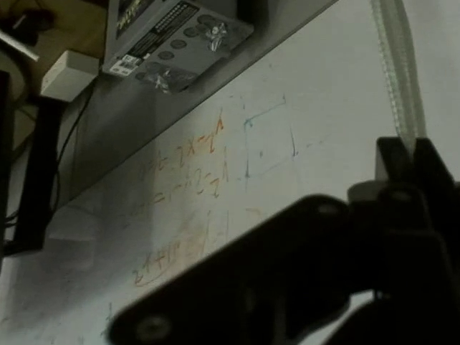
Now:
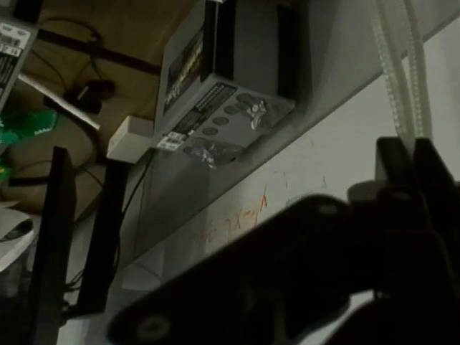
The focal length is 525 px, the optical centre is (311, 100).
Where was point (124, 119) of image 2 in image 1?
[61, 54]
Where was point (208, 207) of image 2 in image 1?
[156, 139]
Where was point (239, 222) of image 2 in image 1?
[193, 148]
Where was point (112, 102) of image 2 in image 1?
[50, 35]
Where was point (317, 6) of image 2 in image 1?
out of view
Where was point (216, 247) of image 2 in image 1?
[166, 174]
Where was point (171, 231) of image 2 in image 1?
[114, 167]
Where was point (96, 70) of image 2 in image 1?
out of view
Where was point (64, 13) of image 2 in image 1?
out of view
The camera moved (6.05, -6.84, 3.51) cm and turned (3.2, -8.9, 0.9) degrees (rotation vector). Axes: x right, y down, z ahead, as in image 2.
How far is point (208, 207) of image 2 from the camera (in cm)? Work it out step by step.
In image 1: (156, 139)
Lens distortion: small
Corrected for the turn = (156, 139) rotated by (-3.2, 8.9, -0.9) degrees = (242, 169)
Disparity in y = 169 - 207 = -38 px
Pixels from centre = 169 - 100 = 69 px
Depth = (focal length * move down - pixels from centre * move ahead) / disparity = (525 * (-6.84) - 69 * 3.51) / (-38) = (-3591 - 242.19) / (-38) = -3833.19 / (-38) = 100.9 cm
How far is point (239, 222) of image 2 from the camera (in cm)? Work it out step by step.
In image 1: (193, 148)
Lens distortion: small
Corrected for the turn = (193, 148) rotated by (-3.2, 8.9, -0.9) degrees = (277, 178)
Disparity in y = 178 - 222 = -44 px
Pixels from centre = 178 - 100 = 78 px
Depth = (focal length * move down - pixels from centre * move ahead) / disparity = (525 * (-6.84) - 78 * 3.51) / (-44) = (-3591 - 273.78) / (-44) = -3864.78 / (-44) = 87.8 cm
